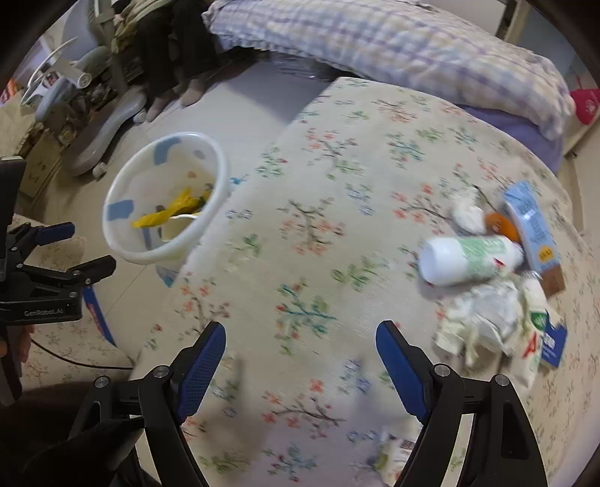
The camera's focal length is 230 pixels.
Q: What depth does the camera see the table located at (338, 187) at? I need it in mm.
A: Around 193 mm
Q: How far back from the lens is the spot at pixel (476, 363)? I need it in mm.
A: Around 144 mm
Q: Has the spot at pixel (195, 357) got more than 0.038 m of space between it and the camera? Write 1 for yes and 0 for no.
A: 1
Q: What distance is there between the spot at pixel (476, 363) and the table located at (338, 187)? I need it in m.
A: Around 0.200 m
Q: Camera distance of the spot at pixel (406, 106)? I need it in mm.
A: Around 226 mm
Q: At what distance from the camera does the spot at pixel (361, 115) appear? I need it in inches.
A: Around 8.8 in
